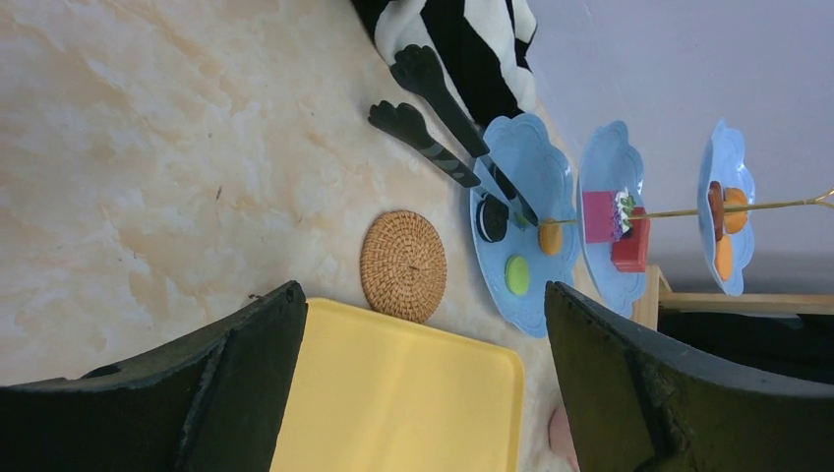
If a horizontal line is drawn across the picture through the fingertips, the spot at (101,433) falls below it.
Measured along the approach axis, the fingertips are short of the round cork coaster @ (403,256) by 13 centimetres.
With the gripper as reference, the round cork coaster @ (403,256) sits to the left.
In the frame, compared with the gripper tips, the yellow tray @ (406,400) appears lower.
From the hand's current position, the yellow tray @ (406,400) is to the left.
